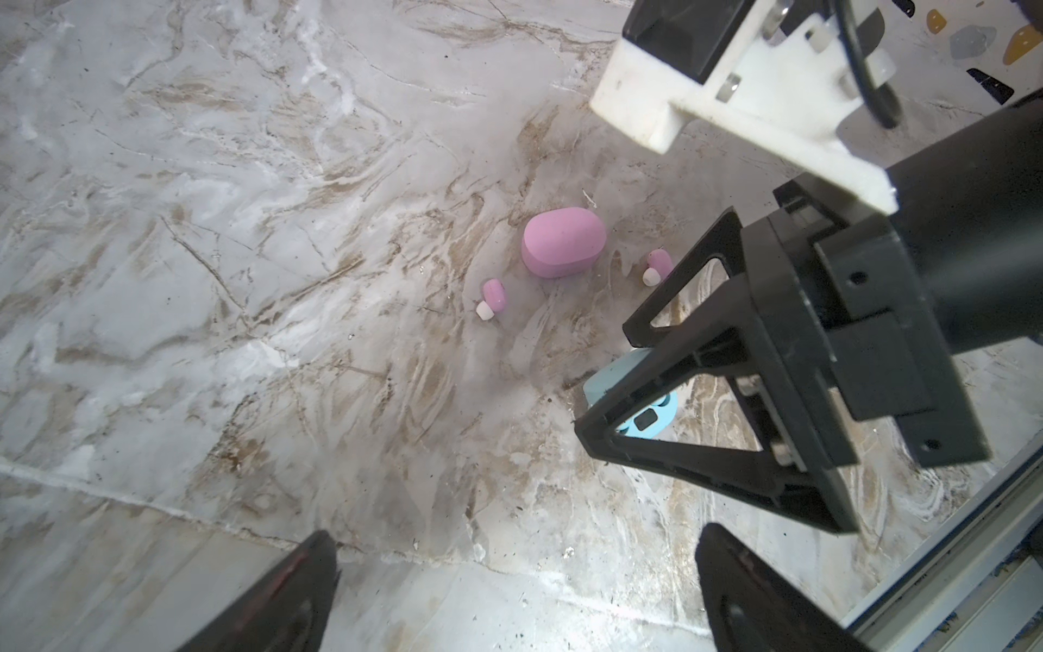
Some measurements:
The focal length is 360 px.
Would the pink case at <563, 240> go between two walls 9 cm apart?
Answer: yep
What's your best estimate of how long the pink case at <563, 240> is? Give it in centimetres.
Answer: 6.1
